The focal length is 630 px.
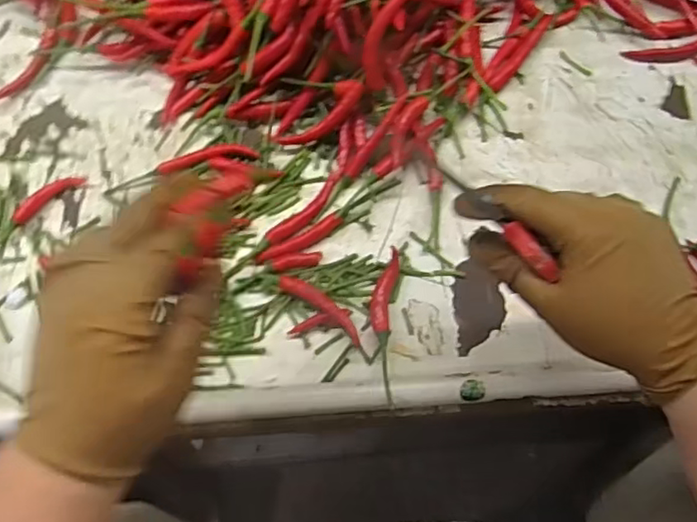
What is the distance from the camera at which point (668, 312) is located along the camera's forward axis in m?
0.278

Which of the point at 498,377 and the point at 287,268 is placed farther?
the point at 287,268

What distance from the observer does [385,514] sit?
1134 millimetres

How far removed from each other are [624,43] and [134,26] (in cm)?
38.9

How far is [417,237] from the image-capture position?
45.3cm

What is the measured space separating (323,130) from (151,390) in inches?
10.49

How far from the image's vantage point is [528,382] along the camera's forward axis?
39.0 centimetres

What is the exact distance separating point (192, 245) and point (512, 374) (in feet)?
0.727

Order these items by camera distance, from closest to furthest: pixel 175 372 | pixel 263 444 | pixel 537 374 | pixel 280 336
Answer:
pixel 175 372
pixel 537 374
pixel 280 336
pixel 263 444

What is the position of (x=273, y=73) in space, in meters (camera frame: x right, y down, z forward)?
(-0.053, -0.137, 0.473)

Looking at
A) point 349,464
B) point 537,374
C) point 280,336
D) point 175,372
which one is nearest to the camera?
point 175,372

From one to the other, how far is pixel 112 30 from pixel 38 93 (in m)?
0.077

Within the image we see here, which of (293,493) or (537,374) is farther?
(293,493)

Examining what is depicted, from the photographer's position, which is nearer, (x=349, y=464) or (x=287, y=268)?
(x=287, y=268)

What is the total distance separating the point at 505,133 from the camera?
0.483 m

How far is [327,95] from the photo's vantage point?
48.8cm

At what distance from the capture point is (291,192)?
473 millimetres

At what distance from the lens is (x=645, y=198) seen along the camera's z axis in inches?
17.91

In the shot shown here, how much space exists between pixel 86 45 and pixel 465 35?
0.302 meters

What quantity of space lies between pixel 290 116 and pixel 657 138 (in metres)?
0.285

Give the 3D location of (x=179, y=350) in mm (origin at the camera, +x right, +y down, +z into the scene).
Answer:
(-74, 40, 283)

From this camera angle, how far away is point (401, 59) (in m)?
0.483

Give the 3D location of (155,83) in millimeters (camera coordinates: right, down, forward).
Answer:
(-150, -140, 520)
